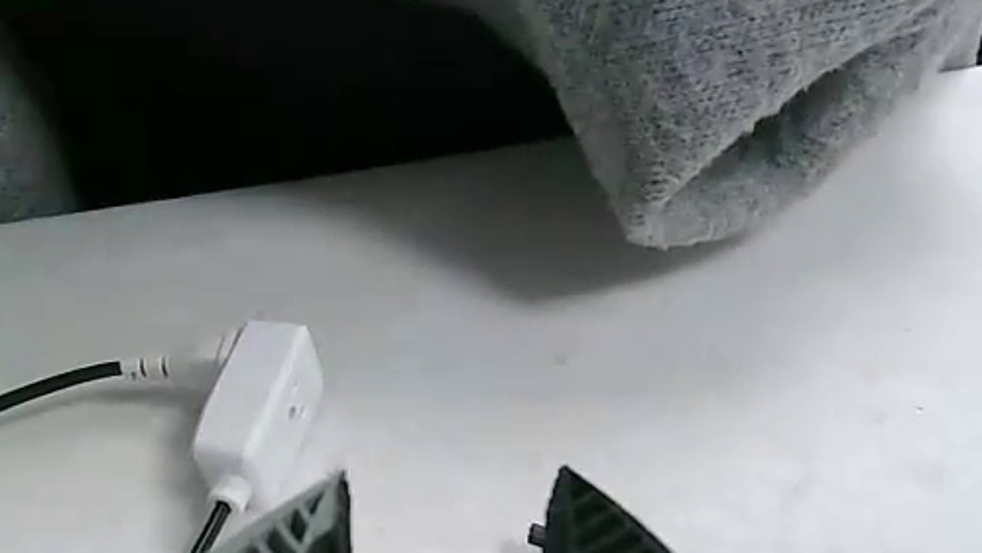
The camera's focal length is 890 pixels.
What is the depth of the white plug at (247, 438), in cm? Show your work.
True size ≈ 5.2 cm
Edge pixels: (220, 500), (297, 326)
Apparent size = sqrt((297 - 220)^2 + (500 - 326)^2) = 190 px
Depth = focal length * true size / apparent size = 890 * 5.2 / 190 = 24.4 cm
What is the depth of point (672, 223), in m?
0.26
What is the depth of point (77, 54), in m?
0.37
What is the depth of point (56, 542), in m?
0.24
